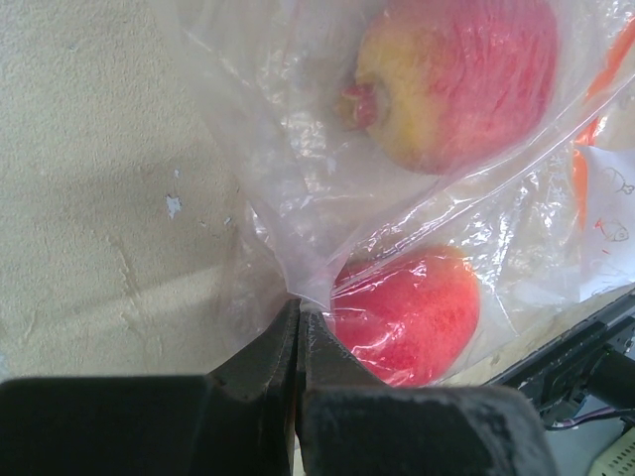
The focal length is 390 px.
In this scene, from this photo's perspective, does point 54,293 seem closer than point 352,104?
Yes

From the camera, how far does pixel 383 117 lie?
0.157 m

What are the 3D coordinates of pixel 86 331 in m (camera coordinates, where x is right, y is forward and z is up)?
(-0.090, 0.146, -0.035)

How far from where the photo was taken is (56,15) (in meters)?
0.109

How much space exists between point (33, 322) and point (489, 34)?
0.639ft

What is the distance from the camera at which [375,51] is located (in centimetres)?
14.7

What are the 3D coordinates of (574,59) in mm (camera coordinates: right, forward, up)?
(155, 235, 112)

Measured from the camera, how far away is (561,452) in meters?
0.581

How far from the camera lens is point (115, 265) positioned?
14.3 cm

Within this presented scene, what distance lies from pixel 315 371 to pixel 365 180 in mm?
119

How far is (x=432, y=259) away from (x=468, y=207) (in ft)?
0.147

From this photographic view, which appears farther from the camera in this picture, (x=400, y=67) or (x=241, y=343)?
(x=241, y=343)

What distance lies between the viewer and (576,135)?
0.274m

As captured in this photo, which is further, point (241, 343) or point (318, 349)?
point (241, 343)

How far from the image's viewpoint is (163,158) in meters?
0.138

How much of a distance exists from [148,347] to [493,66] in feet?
0.585

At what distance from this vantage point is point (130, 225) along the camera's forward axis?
0.462 feet
